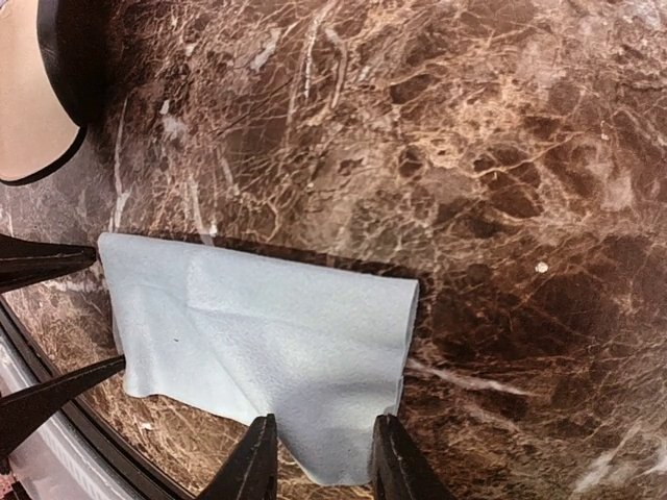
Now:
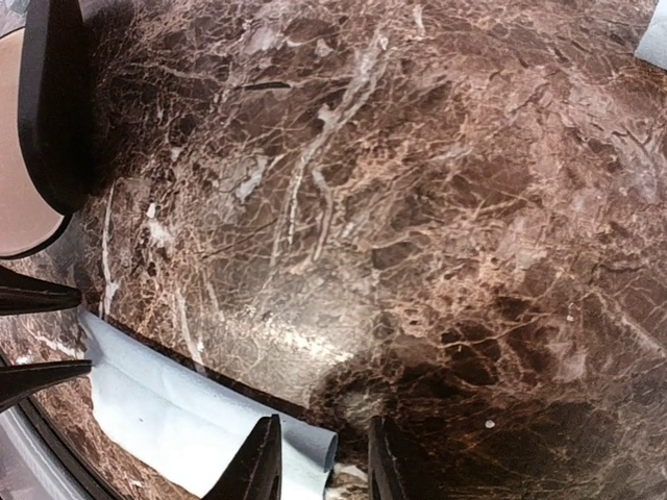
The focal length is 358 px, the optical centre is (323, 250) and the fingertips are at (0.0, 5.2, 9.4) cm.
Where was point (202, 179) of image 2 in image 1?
[217, 63]
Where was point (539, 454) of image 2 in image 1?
[602, 306]
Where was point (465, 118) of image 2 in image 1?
out of view
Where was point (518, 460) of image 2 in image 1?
[580, 316]
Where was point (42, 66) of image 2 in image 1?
out of view
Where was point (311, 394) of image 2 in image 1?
[335, 257]
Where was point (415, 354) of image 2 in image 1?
[448, 188]
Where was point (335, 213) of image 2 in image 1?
[350, 60]
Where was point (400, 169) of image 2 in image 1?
[410, 14]
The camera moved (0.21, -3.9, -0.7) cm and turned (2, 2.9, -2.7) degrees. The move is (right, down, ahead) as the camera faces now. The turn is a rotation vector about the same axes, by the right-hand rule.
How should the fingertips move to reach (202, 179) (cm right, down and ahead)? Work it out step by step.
In image 1: (217, 63)
Lens distortion: too large to triangulate
Depth by eye ≈ 11.7 cm
Right of the camera ≈ -4.2 cm
Down from the camera ≈ -2.5 cm
From the fingertips = (right, down, depth) - fingertips = (-4.2, -2.5, 11.7) - (0.0, 5.2, 9.4) = (-4.2, -7.7, 2.3) cm
Between the fingers? no
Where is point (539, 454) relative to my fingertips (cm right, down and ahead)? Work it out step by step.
In image 1: (602, 306)
Lens distortion: too large to triangulate
Depth by eye ≈ 7.8 cm
Right of the camera ≈ 6.2 cm
Down from the camera ≈ 5.8 cm
From the fingertips = (right, down, depth) - fingertips = (6.2, 5.8, 7.8) - (0.0, 5.2, 9.4) = (6.2, 0.6, -1.6) cm
Between the fingers? no
